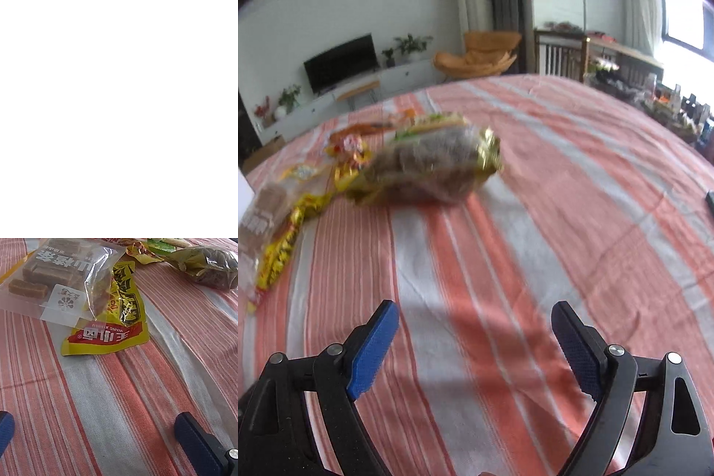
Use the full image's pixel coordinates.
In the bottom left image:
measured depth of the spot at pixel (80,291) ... 5.8 inches
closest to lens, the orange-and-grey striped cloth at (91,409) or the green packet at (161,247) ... The orange-and-grey striped cloth
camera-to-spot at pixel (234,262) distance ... 8.0 inches
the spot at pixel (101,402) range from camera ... 4.7 inches
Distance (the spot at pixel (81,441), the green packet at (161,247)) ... 12.6 inches
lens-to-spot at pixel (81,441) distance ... 4.1 inches
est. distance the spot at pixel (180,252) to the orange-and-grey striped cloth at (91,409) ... 9.0 inches
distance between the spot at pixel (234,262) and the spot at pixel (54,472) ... 11.9 inches
